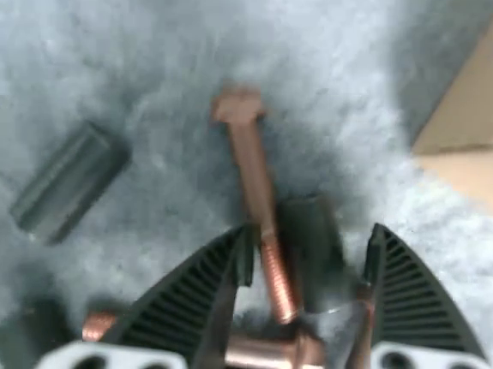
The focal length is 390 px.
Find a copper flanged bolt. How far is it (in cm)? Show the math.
Position in the image: (237, 108)
Endpoints: (230, 88), (297, 309)
Apparent size = √((297 - 230)² + (309 - 88)²) = 231 px
Real size ≈ 7.7 cm
Distance = focal length × real size / apparent size = 390 × 7.7 / 231 = 13.0 cm
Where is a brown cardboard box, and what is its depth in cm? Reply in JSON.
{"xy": [492, 108], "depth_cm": 10.2}
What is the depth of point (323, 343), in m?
0.130
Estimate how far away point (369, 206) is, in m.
0.140
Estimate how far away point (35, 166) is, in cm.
12.7
